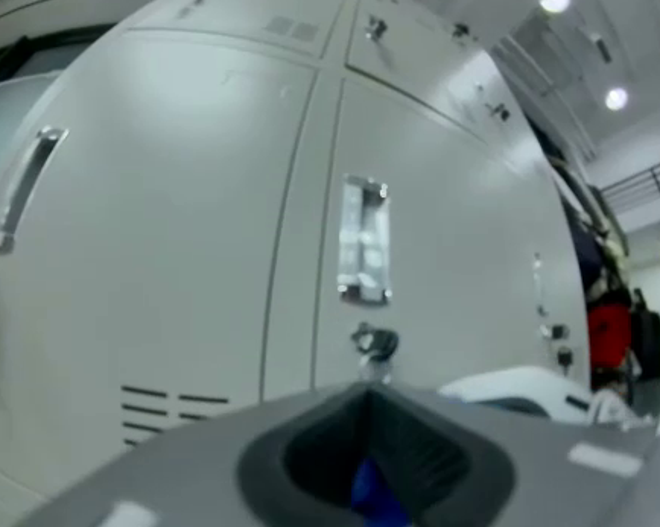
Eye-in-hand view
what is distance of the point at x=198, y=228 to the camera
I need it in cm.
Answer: That's 14.2 centimetres.
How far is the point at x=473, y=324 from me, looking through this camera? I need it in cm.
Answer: The depth is 19.1 centimetres.
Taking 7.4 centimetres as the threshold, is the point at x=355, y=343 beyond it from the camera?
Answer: Yep
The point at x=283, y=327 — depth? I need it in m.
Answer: Its depth is about 0.142 metres.
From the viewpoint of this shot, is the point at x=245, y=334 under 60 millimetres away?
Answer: Nope
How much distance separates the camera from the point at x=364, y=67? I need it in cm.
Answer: Approximately 25.1 centimetres.
